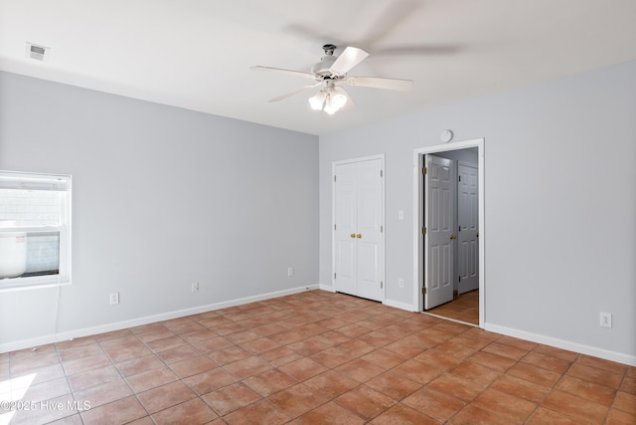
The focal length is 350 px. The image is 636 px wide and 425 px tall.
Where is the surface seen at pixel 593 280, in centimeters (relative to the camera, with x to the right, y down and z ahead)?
(250, 61, 315)

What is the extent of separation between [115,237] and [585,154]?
4802 mm

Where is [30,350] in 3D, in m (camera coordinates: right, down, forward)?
(-2.71, 1.30, 3.28)

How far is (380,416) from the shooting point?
2.26 metres

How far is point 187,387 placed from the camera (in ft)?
8.60

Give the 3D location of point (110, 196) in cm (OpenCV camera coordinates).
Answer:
(-227, -17, 382)

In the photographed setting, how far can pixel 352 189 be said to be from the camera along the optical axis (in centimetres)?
540

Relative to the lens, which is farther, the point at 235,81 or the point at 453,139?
the point at 453,139

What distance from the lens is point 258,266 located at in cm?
509

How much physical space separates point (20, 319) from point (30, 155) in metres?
1.56

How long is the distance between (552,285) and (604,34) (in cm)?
219

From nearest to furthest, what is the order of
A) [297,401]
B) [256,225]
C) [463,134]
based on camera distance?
[297,401] → [463,134] → [256,225]

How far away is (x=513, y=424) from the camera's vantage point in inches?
85.4

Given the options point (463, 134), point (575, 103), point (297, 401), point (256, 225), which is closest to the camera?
point (297, 401)

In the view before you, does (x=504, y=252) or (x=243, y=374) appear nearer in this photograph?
(x=243, y=374)

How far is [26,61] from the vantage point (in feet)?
9.86

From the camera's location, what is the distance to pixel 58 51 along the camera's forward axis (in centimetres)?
282

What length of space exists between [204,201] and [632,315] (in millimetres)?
4561

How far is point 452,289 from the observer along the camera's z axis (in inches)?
201

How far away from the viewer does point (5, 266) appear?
3.34 m

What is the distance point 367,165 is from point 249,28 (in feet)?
9.93

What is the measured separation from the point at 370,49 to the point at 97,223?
3.25 m

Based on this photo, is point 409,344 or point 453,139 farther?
point 453,139
